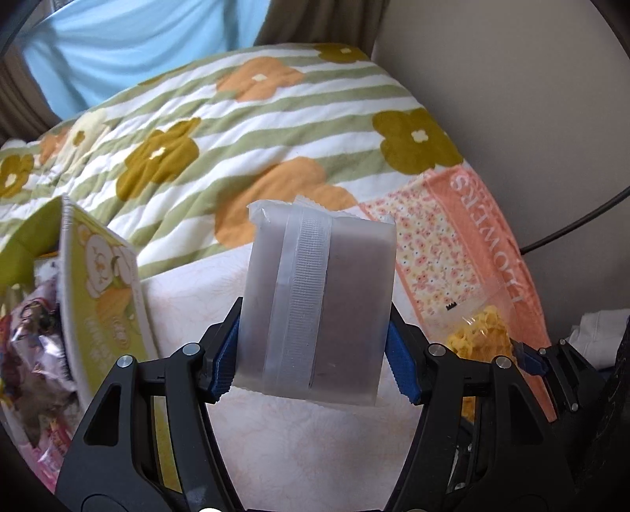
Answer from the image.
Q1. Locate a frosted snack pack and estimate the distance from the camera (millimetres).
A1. (318,303), 91 millimetres

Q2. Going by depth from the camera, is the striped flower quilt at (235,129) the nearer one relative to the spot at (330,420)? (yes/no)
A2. no

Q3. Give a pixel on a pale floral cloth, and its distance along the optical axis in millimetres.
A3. (306,445), 164 millimetres

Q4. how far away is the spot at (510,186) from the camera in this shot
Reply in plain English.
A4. It's roughly 602 millimetres from the lens.

